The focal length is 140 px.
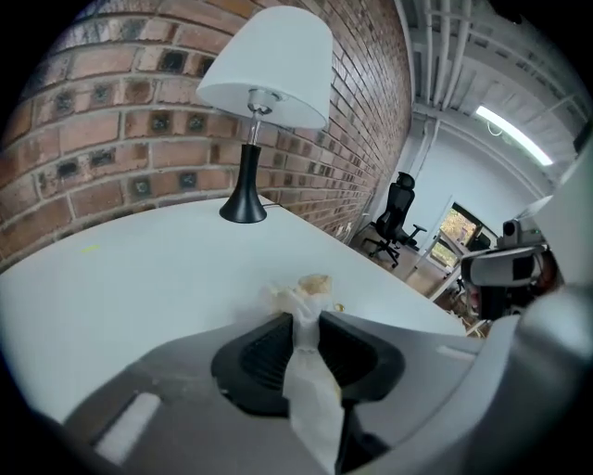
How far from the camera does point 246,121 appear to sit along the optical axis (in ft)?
0.85

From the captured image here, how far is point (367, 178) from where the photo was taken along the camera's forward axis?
116.9cm

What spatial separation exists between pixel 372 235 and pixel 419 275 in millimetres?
1091

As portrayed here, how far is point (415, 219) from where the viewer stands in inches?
91.52

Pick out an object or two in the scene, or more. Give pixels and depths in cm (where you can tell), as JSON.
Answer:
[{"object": "tissue", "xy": [305, 300], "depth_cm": 10.6}, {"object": "lamp", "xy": [270, 74]}]

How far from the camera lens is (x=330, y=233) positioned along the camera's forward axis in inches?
44.24

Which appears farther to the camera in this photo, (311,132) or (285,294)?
(311,132)

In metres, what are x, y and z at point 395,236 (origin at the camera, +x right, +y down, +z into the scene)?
(1.217, -0.077, 1.629)

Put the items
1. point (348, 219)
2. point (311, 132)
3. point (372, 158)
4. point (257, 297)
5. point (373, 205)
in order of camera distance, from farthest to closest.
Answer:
point (373, 205), point (348, 219), point (372, 158), point (311, 132), point (257, 297)

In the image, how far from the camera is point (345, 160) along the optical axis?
70.2 cm

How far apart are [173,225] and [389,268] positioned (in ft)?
7.14

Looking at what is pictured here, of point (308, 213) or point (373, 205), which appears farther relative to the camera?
point (373, 205)

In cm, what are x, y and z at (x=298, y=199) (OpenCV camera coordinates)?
(-1.2, -17.9, 58.3)

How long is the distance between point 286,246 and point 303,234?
0.06 m

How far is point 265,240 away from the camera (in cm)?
22.3

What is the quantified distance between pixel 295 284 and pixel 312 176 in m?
0.52

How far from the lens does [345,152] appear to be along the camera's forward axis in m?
0.66

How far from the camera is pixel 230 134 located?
0.25m
